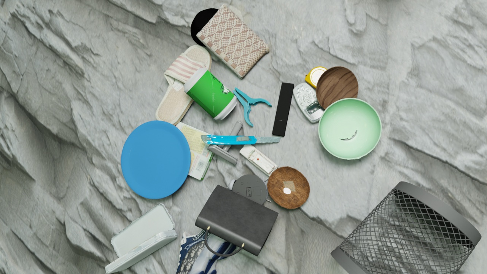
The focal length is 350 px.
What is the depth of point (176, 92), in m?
1.001
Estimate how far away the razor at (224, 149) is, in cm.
97.6
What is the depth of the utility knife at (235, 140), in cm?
94.7
